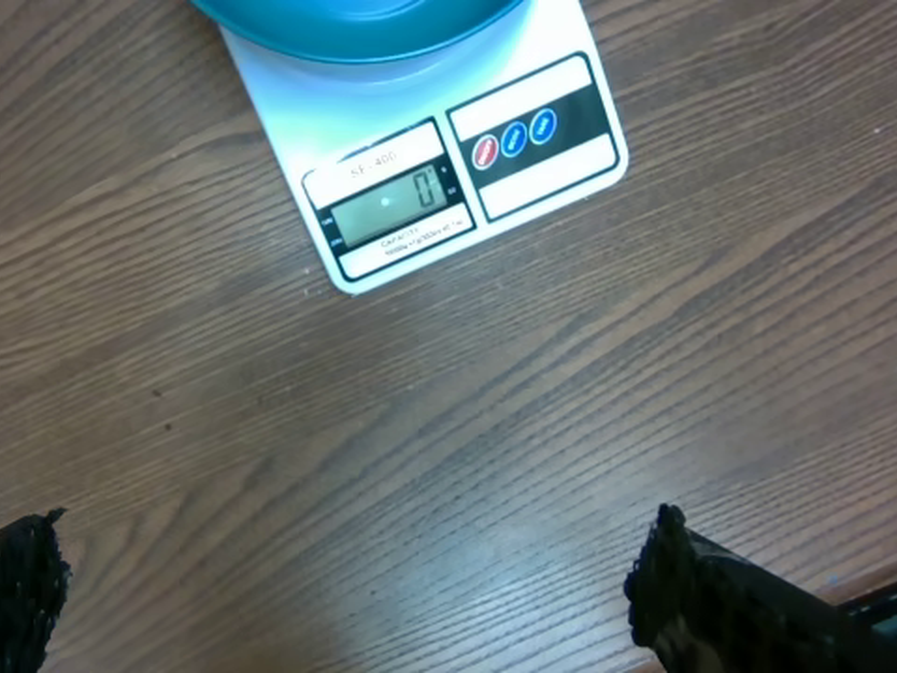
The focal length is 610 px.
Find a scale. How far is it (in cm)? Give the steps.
Position in the image: (440, 146)
Edges: (281, 166), (590, 33)
Apparent span = √((590 − 281)² + (166 − 33)²) = 336 px
True span ≈ 15.2 cm
Depth = focal length × true span / apparent span = 610 × 15.2 / 336 = 27.6 cm
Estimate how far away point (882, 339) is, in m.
0.30
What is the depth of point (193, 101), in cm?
30.0
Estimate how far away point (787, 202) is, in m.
0.30
